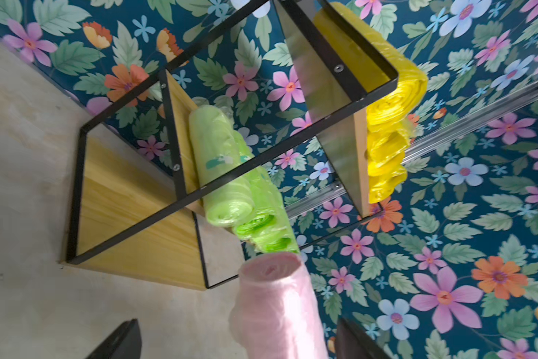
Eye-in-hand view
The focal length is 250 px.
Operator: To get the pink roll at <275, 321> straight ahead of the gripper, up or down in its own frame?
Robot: down
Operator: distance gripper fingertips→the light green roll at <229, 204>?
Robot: 154 mm
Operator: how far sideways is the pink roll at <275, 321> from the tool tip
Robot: right 21 mm
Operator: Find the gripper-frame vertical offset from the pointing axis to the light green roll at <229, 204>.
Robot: down 31 mm
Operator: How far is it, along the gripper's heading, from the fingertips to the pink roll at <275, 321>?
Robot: 44 mm
